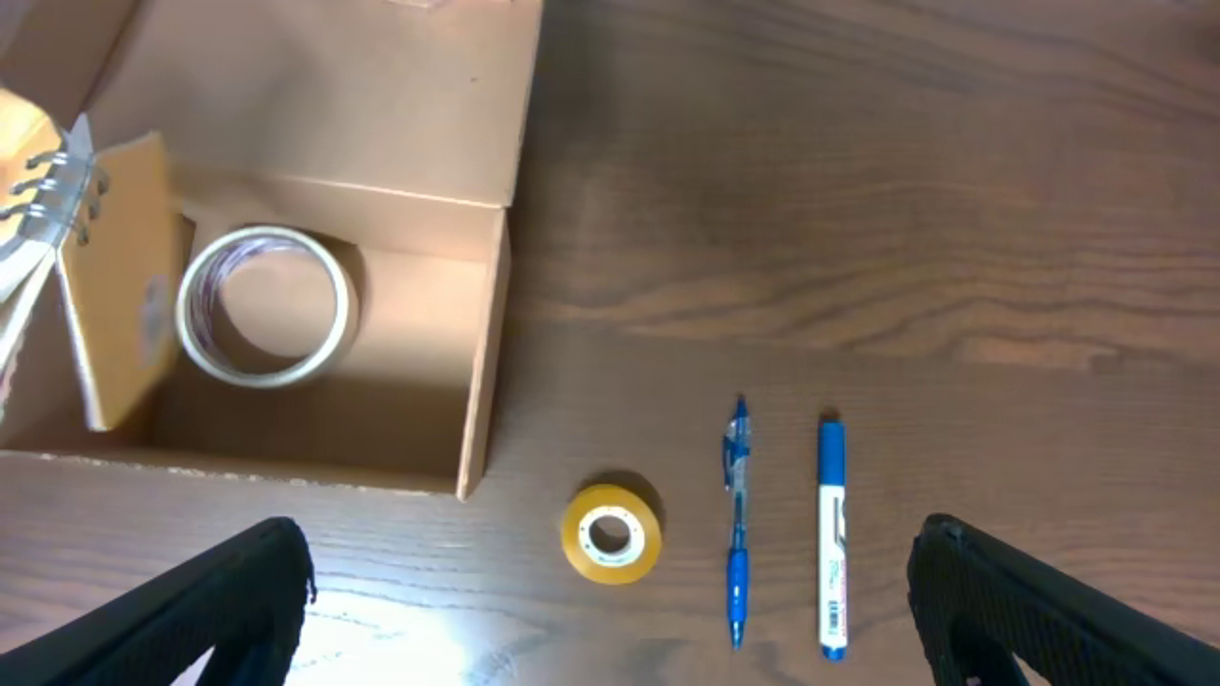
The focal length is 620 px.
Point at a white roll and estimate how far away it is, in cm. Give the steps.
Position in the image: (252, 241)
Edge pixels: (239, 232), (290, 383)
Apparent size = sqrt((290 - 239)**2 + (383 - 232)**2) = 159 px
Actual size ~ 9.2 cm
Distance from the camera = focal length * actual size / apparent size = 620 * 9.2 / 159 = 35.9 cm
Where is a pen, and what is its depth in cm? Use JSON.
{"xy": [734, 448], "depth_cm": 37.8}
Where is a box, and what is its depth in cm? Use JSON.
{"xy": [332, 107], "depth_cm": 29.2}
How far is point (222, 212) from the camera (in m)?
0.34
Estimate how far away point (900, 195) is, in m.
0.42
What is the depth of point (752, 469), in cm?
38.2
